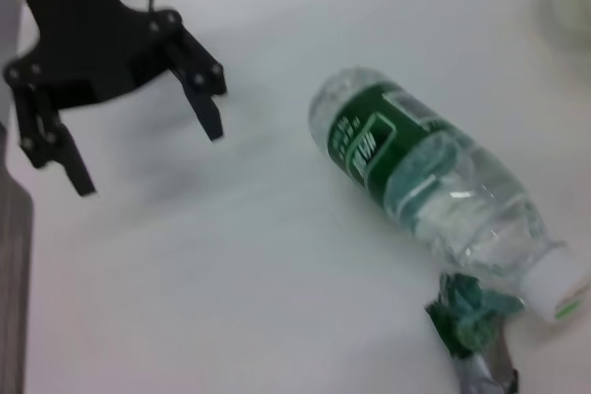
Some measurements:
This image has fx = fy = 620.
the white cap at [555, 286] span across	2.9 centimetres
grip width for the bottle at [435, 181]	5.4 centimetres
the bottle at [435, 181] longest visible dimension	17.7 centimetres
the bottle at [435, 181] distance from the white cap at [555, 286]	7.0 centimetres
